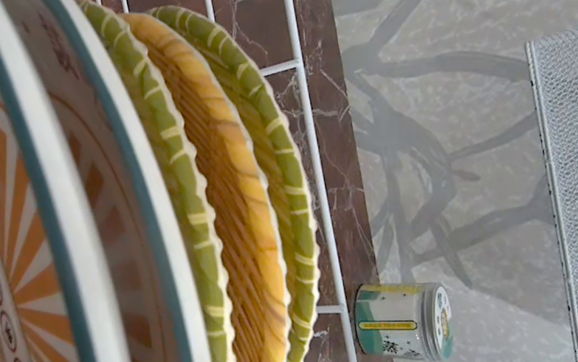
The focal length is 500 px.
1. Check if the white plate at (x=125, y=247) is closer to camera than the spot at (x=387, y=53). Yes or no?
Yes
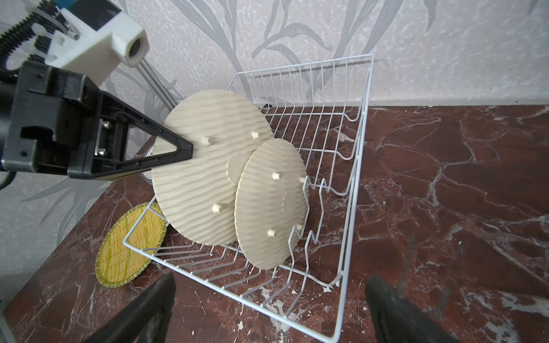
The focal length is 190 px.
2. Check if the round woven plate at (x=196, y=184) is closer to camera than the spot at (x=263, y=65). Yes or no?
Yes
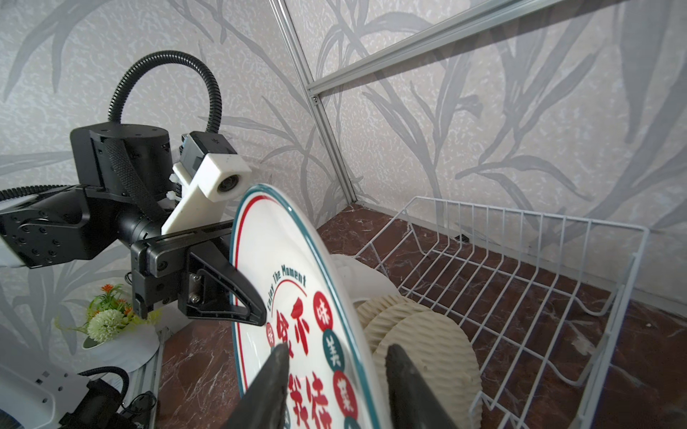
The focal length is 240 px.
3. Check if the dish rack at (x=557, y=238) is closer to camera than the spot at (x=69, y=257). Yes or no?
No
